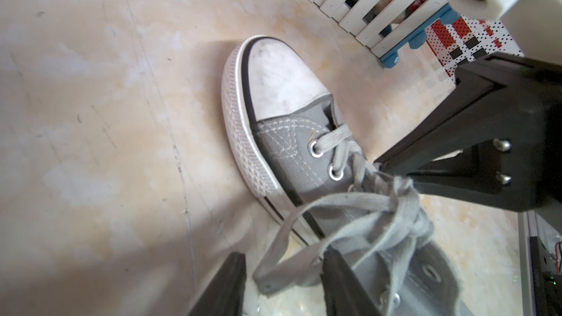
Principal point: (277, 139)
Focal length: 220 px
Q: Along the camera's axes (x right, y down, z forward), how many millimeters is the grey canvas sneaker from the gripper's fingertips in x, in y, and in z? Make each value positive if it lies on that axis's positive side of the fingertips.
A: (33, -19, 13)
